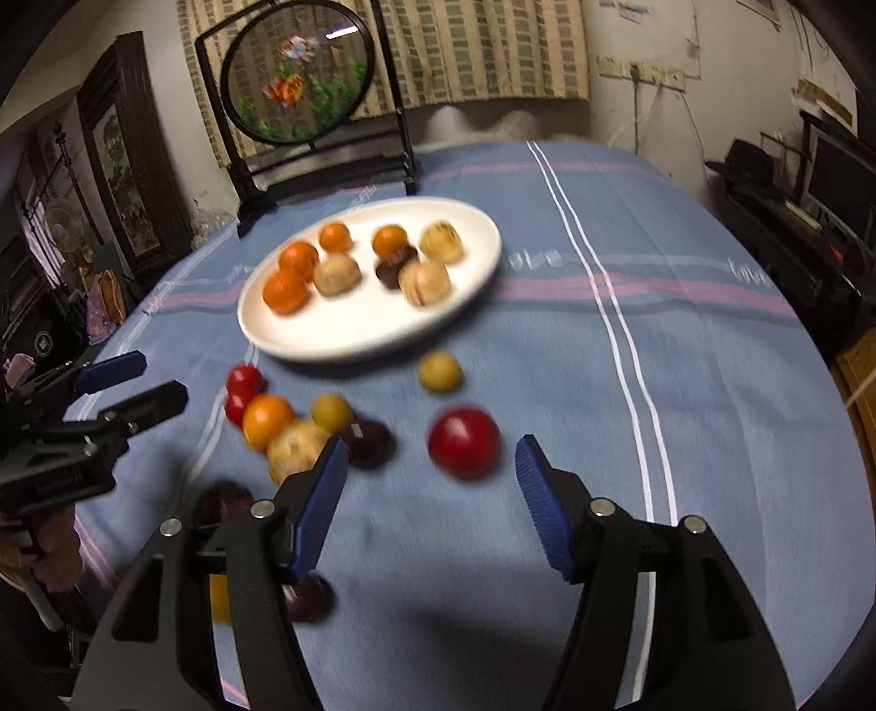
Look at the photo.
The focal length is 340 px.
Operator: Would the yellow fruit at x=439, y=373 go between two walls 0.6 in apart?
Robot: no
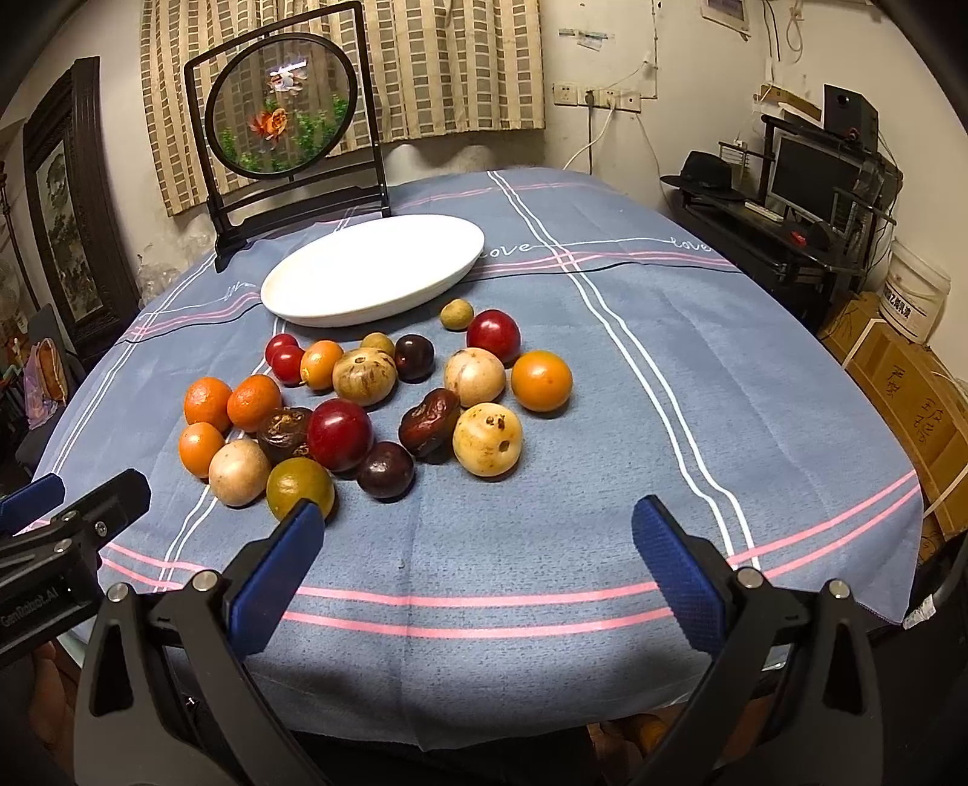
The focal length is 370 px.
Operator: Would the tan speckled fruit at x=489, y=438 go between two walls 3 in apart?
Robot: yes
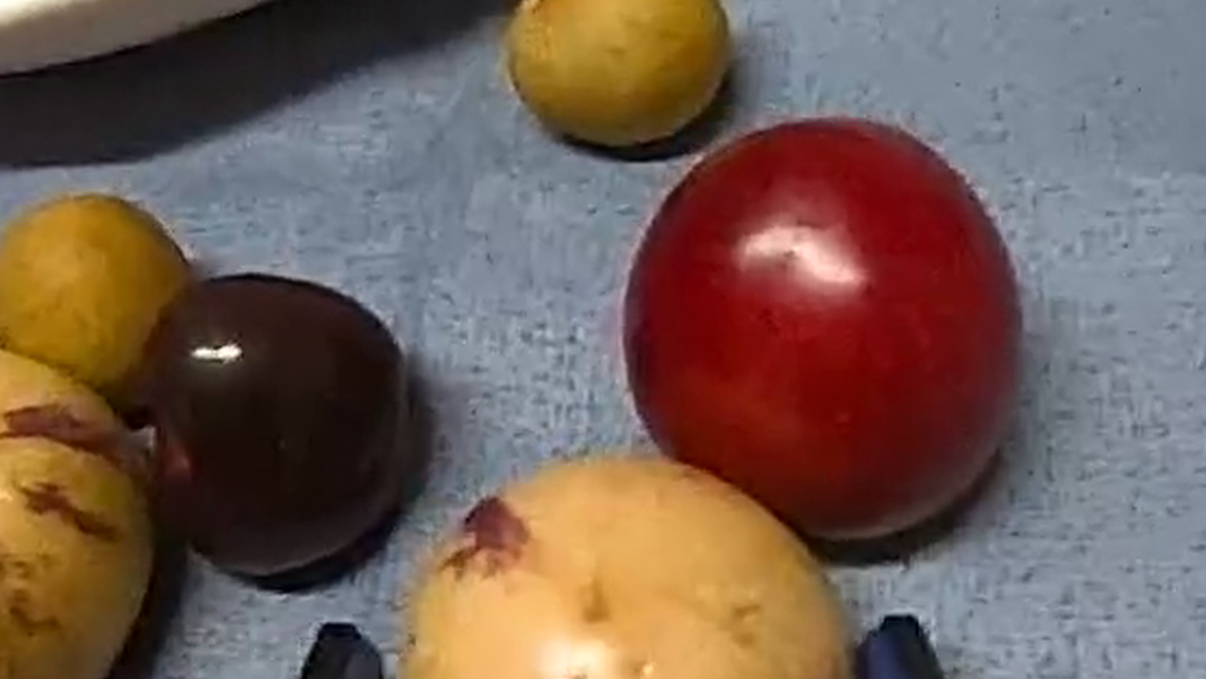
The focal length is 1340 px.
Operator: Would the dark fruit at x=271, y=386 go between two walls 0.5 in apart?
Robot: no
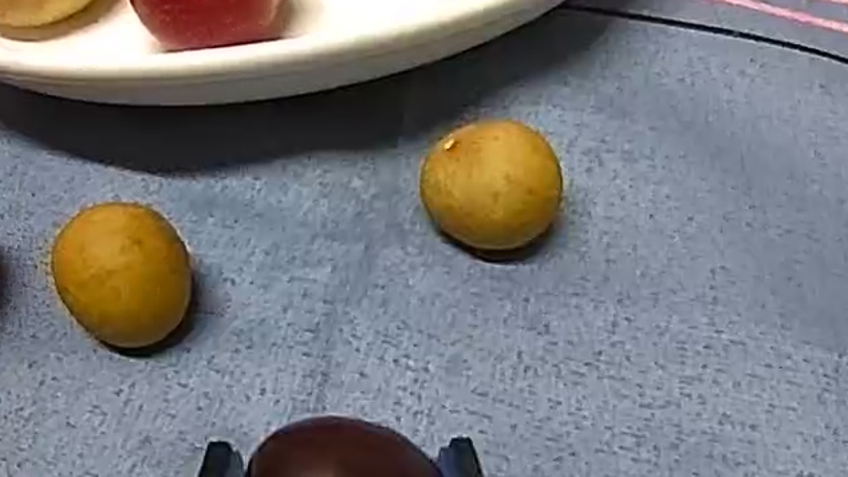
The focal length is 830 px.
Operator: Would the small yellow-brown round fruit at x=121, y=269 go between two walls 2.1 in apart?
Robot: yes
